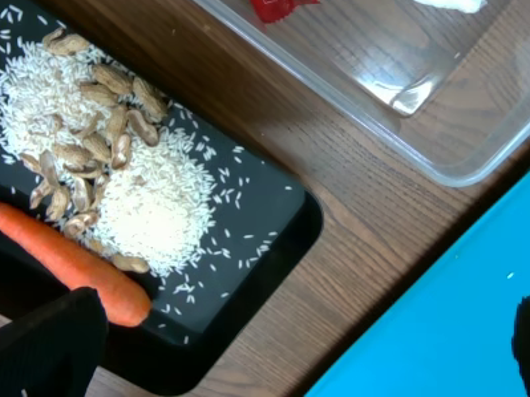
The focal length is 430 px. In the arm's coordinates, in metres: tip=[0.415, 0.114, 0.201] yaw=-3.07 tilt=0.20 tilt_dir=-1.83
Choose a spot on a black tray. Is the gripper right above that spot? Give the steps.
Black tray: at (270, 231)
Going straight down, the gripper lands at: (290, 128)
Error right in the picture ~ -0.014 m
Error up in the picture ~ -0.075 m
Picture right, in the arm's axes = (cos(yaw), sin(yaw)) = (cos(-3.07), sin(-3.07)) = (-0.997, -0.072)
Picture up, in the arm's axes = (-sin(yaw), cos(yaw)) = (0.072, -0.997)
Move = error right * picture right + error up * picture up = -0.014 * (-0.997, -0.072) + (-0.075) * (0.072, -0.997) = (0.009, 0.076) m
Target = tip + move = (0.415, 0.114) + (0.009, 0.076) = (0.424, 0.190) m
Distance to move = sqrt(0.009**2 + 0.076**2) = 0.077 m
Lined up (within 0.02 m)? 0.077 >= 0.02, so no
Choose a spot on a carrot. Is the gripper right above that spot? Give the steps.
Carrot: at (59, 260)
Going straight down, the gripper lands at: (290, 128)
Error right in the picture ~ -0.157 m
Error up in the picture ~ -0.087 m
Picture right, in the arm's axes = (cos(yaw), sin(yaw)) = (cos(-3.07), sin(-3.07)) = (-0.997, -0.072)
Picture up, in the arm's axes = (-sin(yaw), cos(yaw)) = (0.072, -0.997)
Move = error right * picture right + error up * picture up = -0.157 * (-0.997, -0.072) + (-0.087) * (0.072, -0.997) = (0.150, 0.098) m
Target = tip + move = (0.415, 0.114) + (0.150, 0.098) = (0.565, 0.212) m
Distance to move = sqrt(0.150**2 + 0.098**2) = 0.179 m
Lined up (within 0.02 m)? 0.179 >= 0.02, so no
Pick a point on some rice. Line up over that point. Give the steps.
Rice: at (157, 206)
Going straight down, the gripper lands at: (290, 128)
Error right in the picture ~ -0.091 m
Error up in the picture ~ -0.054 m
Picture right, in the arm's axes = (cos(yaw), sin(yaw)) = (cos(-3.07), sin(-3.07)) = (-0.997, -0.072)
Picture up, in the arm's axes = (-sin(yaw), cos(yaw)) = (0.072, -0.997)
Move = error right * picture right + error up * picture up = -0.091 * (-0.997, -0.072) + (-0.054) * (0.072, -0.997) = (0.087, 0.060) m
Target = tip + move = (0.415, 0.114) + (0.087, 0.060) = (0.502, 0.174) m
Distance to move = sqrt(0.087**2 + 0.060**2) = 0.106 m
Lined up to begin with (within 0.02 m)? 0.106 >= 0.02, so no
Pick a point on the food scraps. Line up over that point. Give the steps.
Food scraps: at (97, 130)
Going straight down, the gripper lands at: (290, 128)
Error right in the picture ~ -0.124 m
Error up in the picture ~ 0.001 m
Picture right, in the arm's axes = (cos(yaw), sin(yaw)) = (cos(-3.07), sin(-3.07)) = (-0.997, -0.072)
Picture up, in the arm's axes = (-sin(yaw), cos(yaw)) = (0.072, -0.997)
Move = error right * picture right + error up * picture up = -0.124 * (-0.997, -0.072) + 0.001 * (0.072, -0.997) = (0.124, 0.008) m
Target = tip + move = (0.415, 0.114) + (0.124, 0.008) = (0.539, 0.122) m
Distance to move = sqrt(0.124**2 + 0.008**2) = 0.124 m
Lined up to begin with (within 0.02 m)? 0.124 >= 0.02, so no
